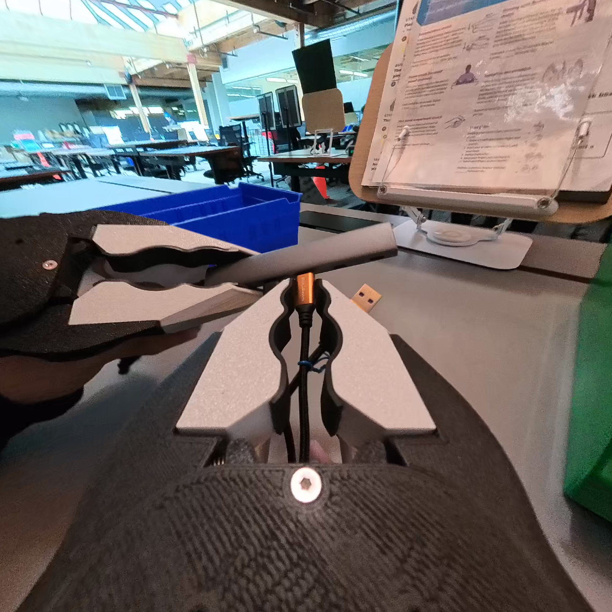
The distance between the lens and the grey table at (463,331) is 0.276 m.
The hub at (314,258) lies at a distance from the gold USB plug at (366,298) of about 0.038 m.
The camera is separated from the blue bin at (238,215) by 0.356 m.
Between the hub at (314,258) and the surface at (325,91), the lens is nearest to the hub at (314,258).
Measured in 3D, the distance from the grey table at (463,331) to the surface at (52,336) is 0.329 m.
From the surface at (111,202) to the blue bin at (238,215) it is 0.780 m.
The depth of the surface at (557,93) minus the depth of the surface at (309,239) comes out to -0.237 m.
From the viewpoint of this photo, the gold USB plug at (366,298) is 0.150 m away.
